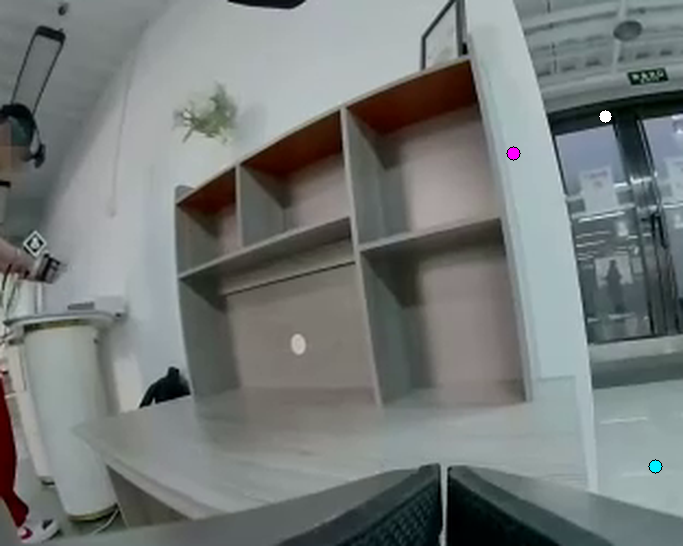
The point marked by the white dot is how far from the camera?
8 feet
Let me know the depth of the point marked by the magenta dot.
2 feet
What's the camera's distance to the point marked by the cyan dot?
3 feet
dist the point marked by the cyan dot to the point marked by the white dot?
11 feet
